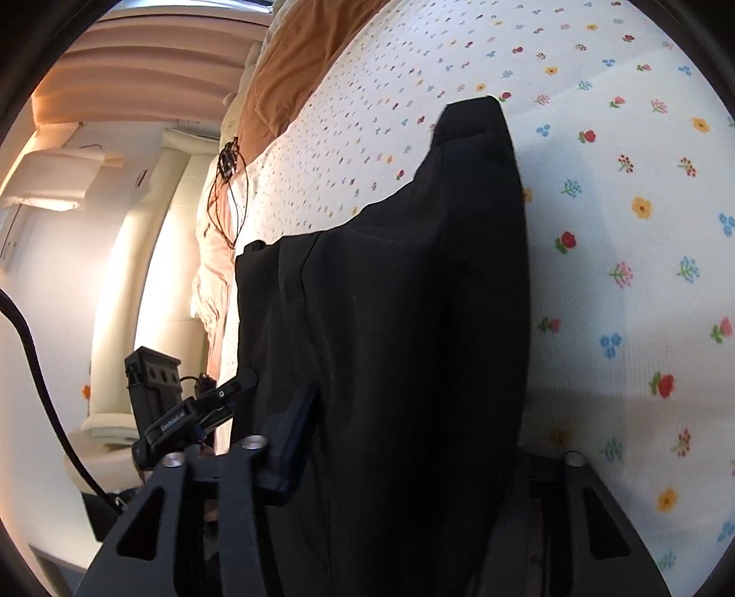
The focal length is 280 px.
[INFO] the spot at pixel <403, 138> camera distance (inches): 6.6
[INFO] the spot at pixel <183, 334> distance to camera (inches): 42.3
[INFO] the spot at pixel <403, 138> / the spot at pixel <243, 236> distance (inches): 27.2
[INFO] the spot at pixel <208, 314> vs the spot at pixel <243, 236> farther: spot at pixel <208, 314>
[INFO] the spot at pixel <246, 103> vs the spot at pixel <529, 371> closest: spot at pixel <529, 371>
[INFO] viewer distance to the spot at pixel <409, 393> (inches): 3.2
[INFO] the spot at pixel <409, 393> to the spot at pixel <183, 334> straight line (inches): 51.6
